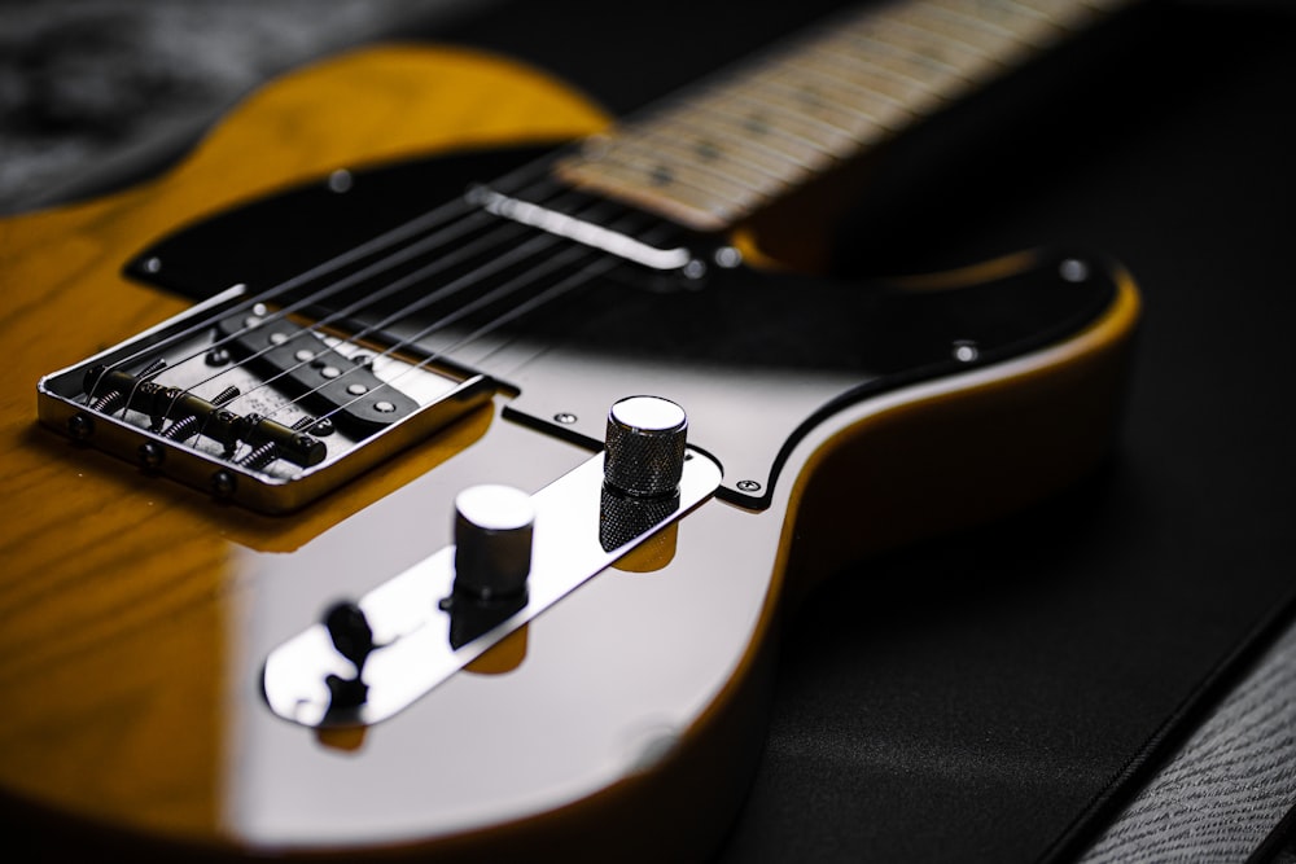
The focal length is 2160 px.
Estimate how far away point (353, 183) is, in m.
0.650
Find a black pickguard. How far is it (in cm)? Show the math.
Pixel: (633, 320)
Edges: (135, 258), (1091, 320)
Size in the image = sqrt((1091 - 135)**2 + (320 - 258)**2) = 958 px
Physical size ~ 26.0 cm
Depth = focal length * physical size / size in the image = 2160 * 26.0 / 958 = 58.6 cm
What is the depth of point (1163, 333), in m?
0.708
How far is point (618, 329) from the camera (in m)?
0.579
